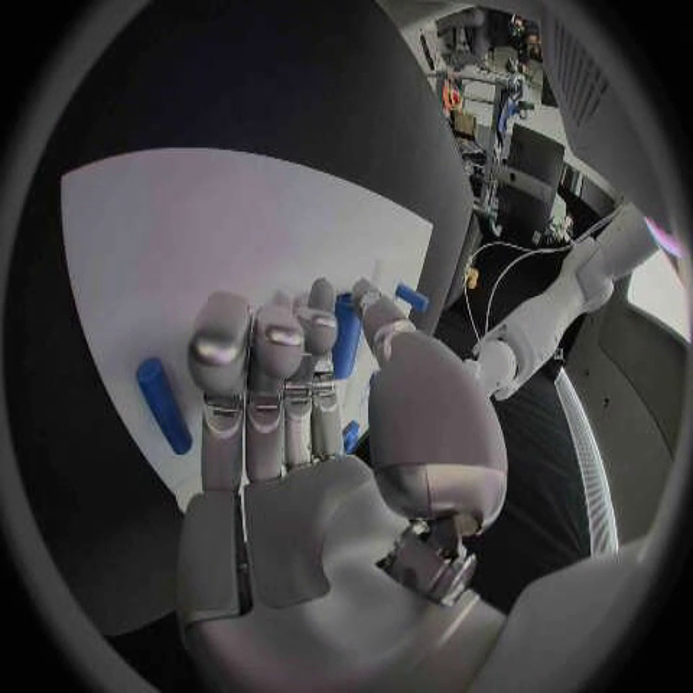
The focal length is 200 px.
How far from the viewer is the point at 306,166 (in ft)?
0.317

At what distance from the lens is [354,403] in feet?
0.988

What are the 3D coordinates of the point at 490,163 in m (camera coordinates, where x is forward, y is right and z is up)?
(0.663, 0.775, 0.758)

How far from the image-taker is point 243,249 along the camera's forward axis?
0.299 ft

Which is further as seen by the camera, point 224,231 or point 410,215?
point 410,215

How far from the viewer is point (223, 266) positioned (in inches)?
3.42

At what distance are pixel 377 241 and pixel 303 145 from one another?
0.103 metres

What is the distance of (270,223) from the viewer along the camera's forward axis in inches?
3.78

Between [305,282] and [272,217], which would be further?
[305,282]

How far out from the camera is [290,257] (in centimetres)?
11.5

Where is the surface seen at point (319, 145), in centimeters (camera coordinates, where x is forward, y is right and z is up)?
(9.5, -1.3, 9.8)

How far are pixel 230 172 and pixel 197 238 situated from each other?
1.17 inches

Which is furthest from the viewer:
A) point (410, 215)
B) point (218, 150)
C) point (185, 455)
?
point (410, 215)

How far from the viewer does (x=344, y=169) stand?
11.6 centimetres

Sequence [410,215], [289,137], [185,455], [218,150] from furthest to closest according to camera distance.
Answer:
[410,215] → [185,455] → [289,137] → [218,150]

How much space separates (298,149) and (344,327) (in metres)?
0.102

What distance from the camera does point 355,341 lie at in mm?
160

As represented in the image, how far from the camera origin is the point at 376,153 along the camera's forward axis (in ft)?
0.423

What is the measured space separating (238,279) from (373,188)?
0.403 feet

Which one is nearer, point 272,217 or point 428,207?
point 272,217

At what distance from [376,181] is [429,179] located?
127mm

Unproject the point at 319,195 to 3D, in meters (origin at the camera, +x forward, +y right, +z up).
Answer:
(0.110, -0.014, 0.077)

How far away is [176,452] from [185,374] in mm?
40
